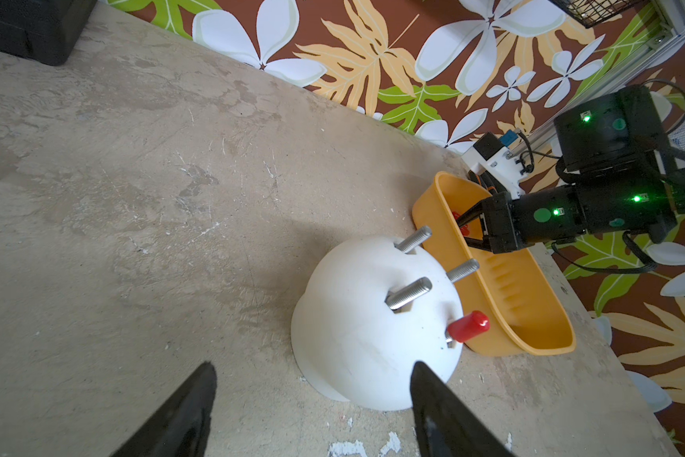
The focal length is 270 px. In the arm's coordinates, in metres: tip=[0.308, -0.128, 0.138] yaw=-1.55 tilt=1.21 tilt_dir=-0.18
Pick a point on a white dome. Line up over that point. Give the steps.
White dome: at (350, 332)
Spot straight below the gripper: (233, 419)
Offset right in the picture: about 0.042 m
Offset up in the picture: about 0.034 m
Picture right, in the arm's axes = (cos(yaw), sin(yaw)) = (cos(-1.55), sin(-1.55)) = (0.021, -1.000)
Picture up, in the arm's axes = (-sin(yaw), cos(yaw)) = (1.000, 0.021)
Move = offset right * picture right + offset up * picture up = 0.042 * (0.021, -1.000) + 0.034 * (1.000, 0.021) = (0.035, -0.041) m
Goal = tip + move = (0.308, -0.128) + (0.035, -0.041) = (0.343, -0.169) m
Length of the move = sqrt(0.035^2 + (-0.041)^2) = 0.054 m
Lined up to begin with (within 0.02 m)? 0.054 >= 0.02, so no
